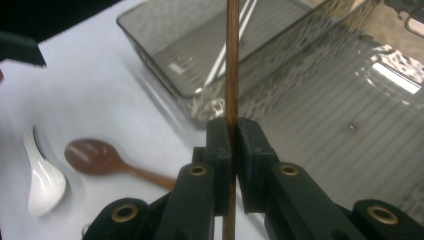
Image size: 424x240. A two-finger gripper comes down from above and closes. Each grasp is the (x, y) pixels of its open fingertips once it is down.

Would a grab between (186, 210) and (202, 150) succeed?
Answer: No

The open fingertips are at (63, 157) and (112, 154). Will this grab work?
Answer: No

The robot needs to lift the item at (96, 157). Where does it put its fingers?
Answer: [[101, 187], [108, 131]]

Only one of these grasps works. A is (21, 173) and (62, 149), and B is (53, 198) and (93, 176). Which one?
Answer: A

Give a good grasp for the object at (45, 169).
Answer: [[25, 173], [64, 154]]

